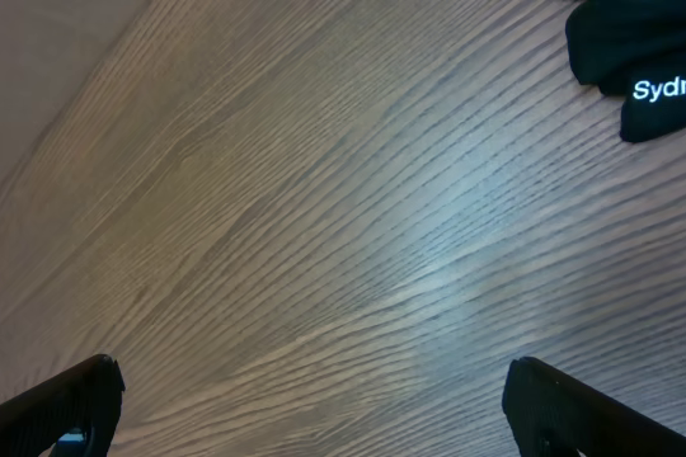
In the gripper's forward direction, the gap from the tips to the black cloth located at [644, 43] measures 0.16 m.
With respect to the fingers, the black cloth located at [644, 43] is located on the right.
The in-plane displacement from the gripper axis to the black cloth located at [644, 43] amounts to 0.17 m to the right and 0.07 m up.
